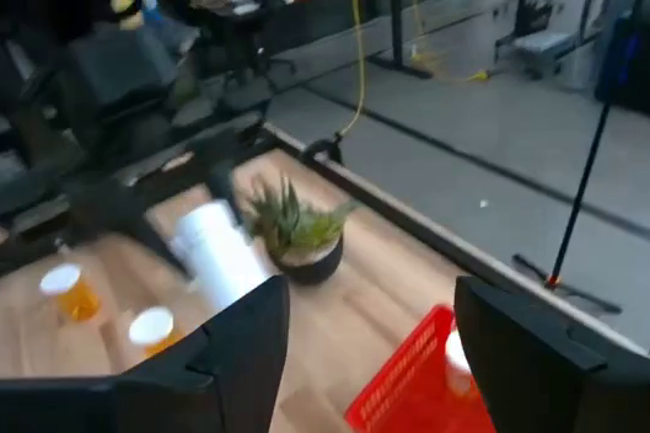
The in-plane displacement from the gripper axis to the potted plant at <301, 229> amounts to 0.060 m to the left and 0.128 m down.
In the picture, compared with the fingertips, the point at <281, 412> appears lower.
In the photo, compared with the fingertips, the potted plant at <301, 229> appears higher.
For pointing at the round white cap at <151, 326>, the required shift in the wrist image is down.
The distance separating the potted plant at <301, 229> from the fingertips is 0.391 m.
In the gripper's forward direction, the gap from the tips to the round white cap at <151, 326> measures 0.259 m.
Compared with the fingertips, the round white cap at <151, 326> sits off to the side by 0.213 m to the left.
